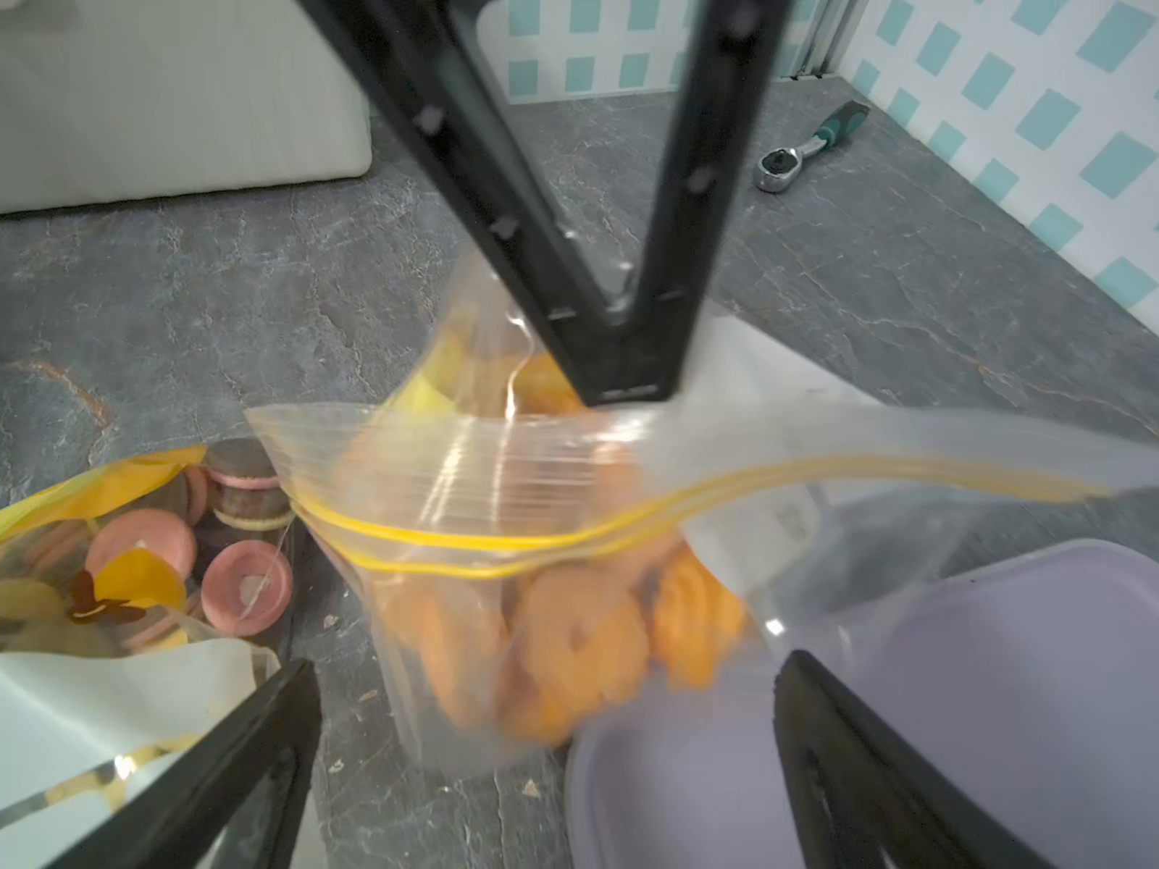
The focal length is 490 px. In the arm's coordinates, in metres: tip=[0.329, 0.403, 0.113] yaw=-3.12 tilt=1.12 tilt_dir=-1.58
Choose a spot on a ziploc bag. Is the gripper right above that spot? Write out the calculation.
Ziploc bag: pixel (45, 665)
Spot straight below the gripper: (522, 752)
Error right in the picture ≈ -0.110 m
Error up in the picture ≈ 0.006 m
Picture right, in the arm's axes = (cos(yaw), sin(yaw)) = (cos(-3.12), sin(-3.12)) = (-1.000, -0.022)
Picture up, in the arm's axes = (-sin(yaw), cos(yaw)) = (0.022, -1.000)
Move = error right × picture right + error up × picture up = -0.110 × (-1.000, -0.022) + 0.006 × (0.022, -1.000) = (0.110, -0.004) m
Goal = tip + move = (0.329, 0.403) + (0.110, -0.004) = (0.439, 0.399) m
Length of the move = √(0.110² + (-0.004)²) = 0.110 m
Lined up (within 0.02 m)? 0.110 ≥ 0.02, so no
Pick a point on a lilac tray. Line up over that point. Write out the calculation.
Lilac tray: pixel (1060, 677)
Spot straight below the gripper: (522, 752)
Error right in the picture ≈ 0.212 m
Error up in the picture ≈ 0.026 m
Picture right, in the arm's axes = (cos(yaw), sin(yaw)) = (cos(-3.12), sin(-3.12)) = (-1.000, -0.022)
Picture up, in the arm's axes = (-sin(yaw), cos(yaw)) = (0.022, -1.000)
Move = error right × picture right + error up × picture up = 0.212 × (-1.000, -0.022) + 0.026 × (0.022, -1.000) = (-0.211, -0.031) m
Goal = tip + move = (0.329, 0.403) + (-0.211, -0.031) = (0.118, 0.372) m
Length of the move = √((-0.211)² + (-0.031)²) = 0.213 m
Lined up before moving (within 0.02 m)? 0.213 ≥ 0.02, so no
